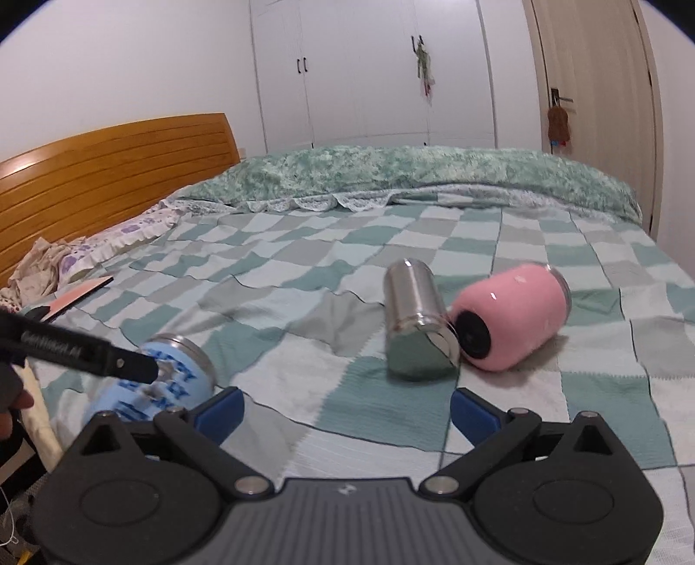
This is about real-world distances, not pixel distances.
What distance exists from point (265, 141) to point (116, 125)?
4.382 ft

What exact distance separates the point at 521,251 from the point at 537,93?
168.2 cm

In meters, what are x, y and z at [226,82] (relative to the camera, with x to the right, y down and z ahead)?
(-0.876, -1.644, 1.739)

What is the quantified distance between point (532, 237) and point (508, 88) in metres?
1.581

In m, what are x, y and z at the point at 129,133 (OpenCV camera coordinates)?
(-1.119, -0.915, 1.166)

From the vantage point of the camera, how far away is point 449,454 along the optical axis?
0.652 ft

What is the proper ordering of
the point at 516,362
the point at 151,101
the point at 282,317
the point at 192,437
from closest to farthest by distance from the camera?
the point at 192,437, the point at 516,362, the point at 282,317, the point at 151,101

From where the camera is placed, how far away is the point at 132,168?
4.057ft

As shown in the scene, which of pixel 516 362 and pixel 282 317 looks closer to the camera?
pixel 516 362

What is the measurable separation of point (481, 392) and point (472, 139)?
6.388ft

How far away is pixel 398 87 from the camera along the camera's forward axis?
1.685 metres

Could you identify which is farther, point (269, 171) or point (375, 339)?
point (269, 171)

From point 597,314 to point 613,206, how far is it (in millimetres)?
665

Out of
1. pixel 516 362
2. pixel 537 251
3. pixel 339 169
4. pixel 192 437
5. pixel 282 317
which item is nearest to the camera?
pixel 192 437

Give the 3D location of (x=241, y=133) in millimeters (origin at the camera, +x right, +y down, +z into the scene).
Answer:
(-787, -1316, 2007)

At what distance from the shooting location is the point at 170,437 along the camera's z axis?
70 mm

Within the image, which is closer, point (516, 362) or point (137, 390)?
point (137, 390)

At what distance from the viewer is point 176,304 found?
0.476m

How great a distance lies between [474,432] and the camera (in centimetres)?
10.7

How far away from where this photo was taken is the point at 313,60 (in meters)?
1.766

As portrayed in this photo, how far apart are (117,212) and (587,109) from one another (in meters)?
2.663

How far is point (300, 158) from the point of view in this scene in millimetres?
1173

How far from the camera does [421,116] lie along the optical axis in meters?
1.735
